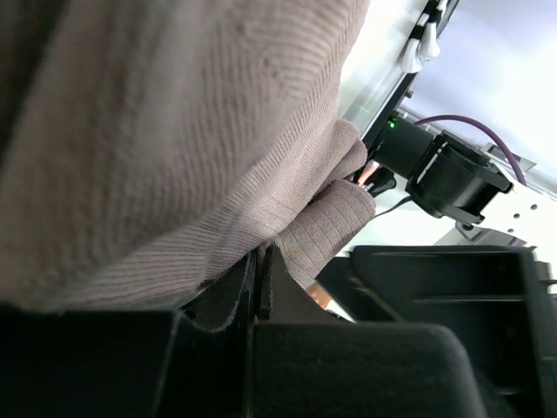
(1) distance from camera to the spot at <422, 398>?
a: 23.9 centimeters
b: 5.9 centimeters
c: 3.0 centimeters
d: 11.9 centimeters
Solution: c: 3.0 centimeters
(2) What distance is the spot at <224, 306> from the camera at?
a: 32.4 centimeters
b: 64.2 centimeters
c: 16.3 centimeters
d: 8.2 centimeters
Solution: d: 8.2 centimeters
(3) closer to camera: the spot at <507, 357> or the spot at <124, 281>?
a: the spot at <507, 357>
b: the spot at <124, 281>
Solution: b: the spot at <124, 281>
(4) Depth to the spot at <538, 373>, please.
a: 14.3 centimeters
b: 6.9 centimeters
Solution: a: 14.3 centimeters
